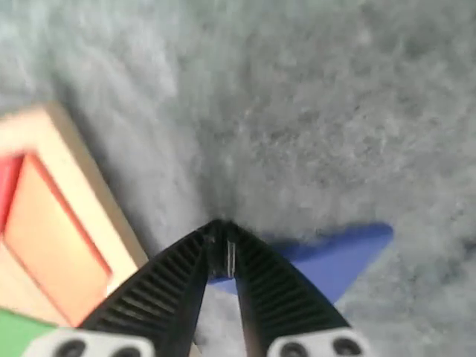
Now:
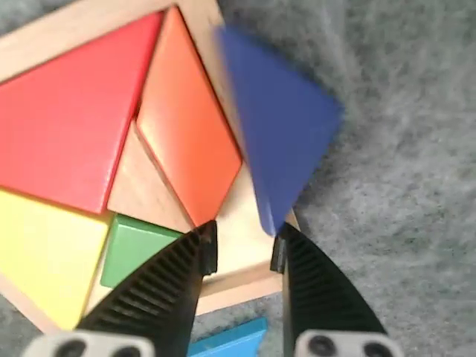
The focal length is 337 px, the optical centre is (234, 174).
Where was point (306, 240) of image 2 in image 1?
on the gripper
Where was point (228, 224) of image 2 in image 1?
hidden
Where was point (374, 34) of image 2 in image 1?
[233, 174]
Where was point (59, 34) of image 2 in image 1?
out of view
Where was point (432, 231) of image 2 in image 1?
hidden
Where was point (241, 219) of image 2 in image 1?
hidden
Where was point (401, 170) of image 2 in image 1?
hidden
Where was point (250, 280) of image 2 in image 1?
out of view
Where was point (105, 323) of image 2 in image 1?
on the gripper
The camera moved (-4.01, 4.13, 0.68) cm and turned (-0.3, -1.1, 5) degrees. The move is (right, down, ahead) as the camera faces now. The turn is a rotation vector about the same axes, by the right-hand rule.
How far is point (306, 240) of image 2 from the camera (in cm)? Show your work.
Same point in image 1: it moves with the camera, so can't triangulate
Depth by eye: about 11.2 cm
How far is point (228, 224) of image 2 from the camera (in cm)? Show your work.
Same point in image 1: hidden, so can't triangulate
Depth by eye: about 13.2 cm
